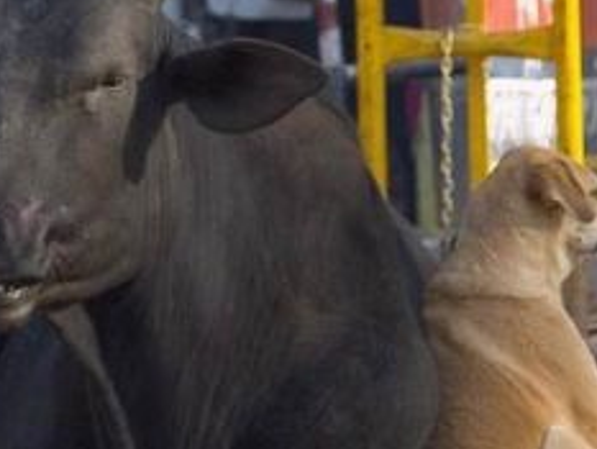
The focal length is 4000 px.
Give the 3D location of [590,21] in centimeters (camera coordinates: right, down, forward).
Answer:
(94, -65, 1288)

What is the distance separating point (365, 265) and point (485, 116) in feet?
12.3

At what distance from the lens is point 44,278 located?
7293 millimetres

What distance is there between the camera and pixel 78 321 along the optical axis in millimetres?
7607

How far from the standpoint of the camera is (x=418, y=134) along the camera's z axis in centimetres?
1427

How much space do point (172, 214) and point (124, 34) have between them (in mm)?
382

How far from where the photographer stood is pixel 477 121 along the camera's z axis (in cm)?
1167

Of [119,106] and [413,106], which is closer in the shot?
[119,106]

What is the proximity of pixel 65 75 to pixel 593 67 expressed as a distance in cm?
564

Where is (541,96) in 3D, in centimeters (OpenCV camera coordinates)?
(73, -39, 1207)

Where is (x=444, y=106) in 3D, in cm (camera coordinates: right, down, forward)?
(40, -32, 1085)

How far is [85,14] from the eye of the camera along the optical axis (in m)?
7.52

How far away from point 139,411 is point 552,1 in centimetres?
440

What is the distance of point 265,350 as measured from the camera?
781cm

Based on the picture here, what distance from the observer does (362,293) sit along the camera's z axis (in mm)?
7932

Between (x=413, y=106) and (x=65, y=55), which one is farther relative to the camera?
(x=413, y=106)

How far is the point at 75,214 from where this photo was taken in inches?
291

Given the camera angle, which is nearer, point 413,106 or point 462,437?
point 462,437

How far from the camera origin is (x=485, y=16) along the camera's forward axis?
11.6m

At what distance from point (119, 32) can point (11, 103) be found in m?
0.29

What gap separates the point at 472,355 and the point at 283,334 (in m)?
0.42
